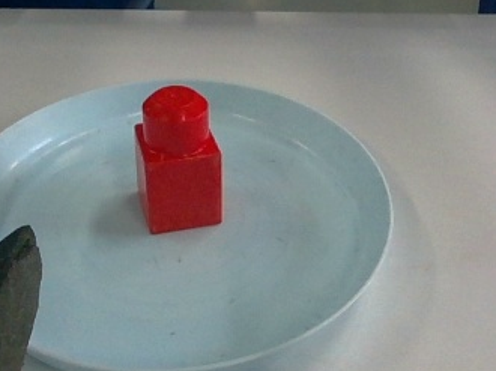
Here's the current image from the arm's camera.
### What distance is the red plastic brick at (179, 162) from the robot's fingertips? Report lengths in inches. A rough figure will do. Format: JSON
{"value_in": 6}

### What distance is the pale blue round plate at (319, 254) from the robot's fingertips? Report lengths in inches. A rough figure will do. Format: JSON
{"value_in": 6}

